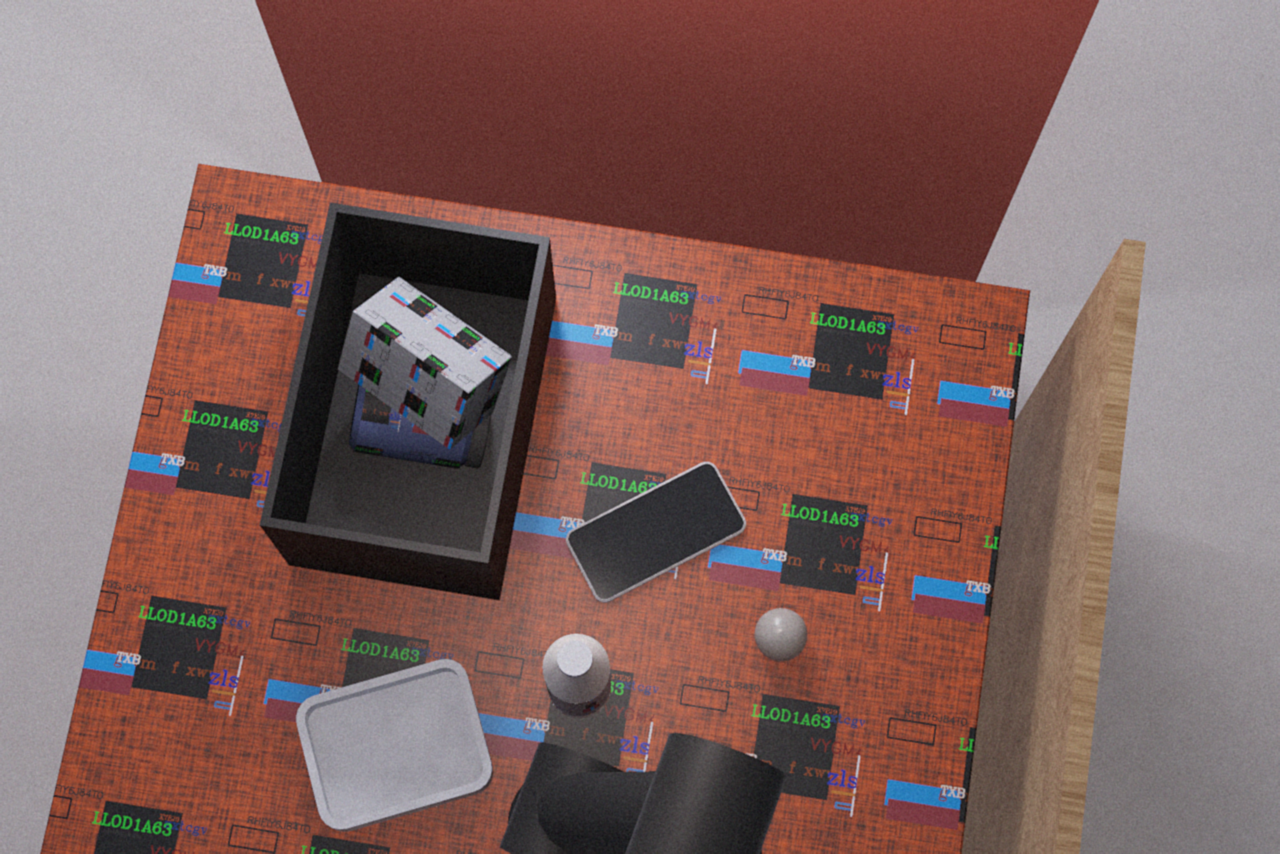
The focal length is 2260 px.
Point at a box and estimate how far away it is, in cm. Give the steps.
Pixel: (424, 362)
Opposite edges: (353, 311), (493, 411)
Size in the image = sqrt((493 - 353)**2 + (411 - 311)**2) = 172 px
True size ~ 15.5 cm
Distance from the camera = focal length * true size / size in the image = 2260 * 15.5 / 172 = 203.7 cm
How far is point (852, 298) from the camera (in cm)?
217.4
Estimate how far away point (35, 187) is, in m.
3.047
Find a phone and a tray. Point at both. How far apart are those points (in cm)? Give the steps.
Phone: pixel (655, 532), depth ~ 210.5 cm
Tray: pixel (394, 745), depth ~ 205.7 cm
Difference across the image ~ 30.6 cm
Depth difference = 210.5 - 205.7 = 4.8 cm
Total distance = sqrt(difference across the image**2 + depth difference**2) = sqrt(30.6**2 + 4.8**2) = 31.0 cm
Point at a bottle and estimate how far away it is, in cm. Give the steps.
Pixel: (577, 675)
Opposite edges: (544, 676), (610, 676)
Size in the image = 610 - 544 = 66 px
True size ~ 5.7 cm
Distance from the camera = focal length * true size / size in the image = 2260 * 5.7 / 66 = 195.2 cm
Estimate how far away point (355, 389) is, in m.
2.147
